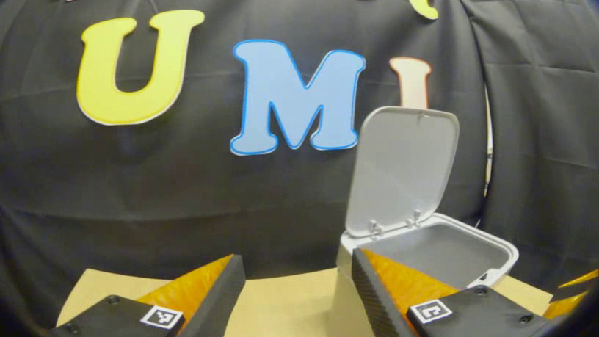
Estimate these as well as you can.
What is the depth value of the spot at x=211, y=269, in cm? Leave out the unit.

11.5

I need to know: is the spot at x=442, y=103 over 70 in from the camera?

No

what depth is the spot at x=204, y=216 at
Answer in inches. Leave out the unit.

22.6

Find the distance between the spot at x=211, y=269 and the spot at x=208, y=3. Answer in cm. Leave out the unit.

73.4

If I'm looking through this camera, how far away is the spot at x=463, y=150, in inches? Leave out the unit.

29.3

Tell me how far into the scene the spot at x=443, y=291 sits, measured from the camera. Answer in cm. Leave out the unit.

7.8

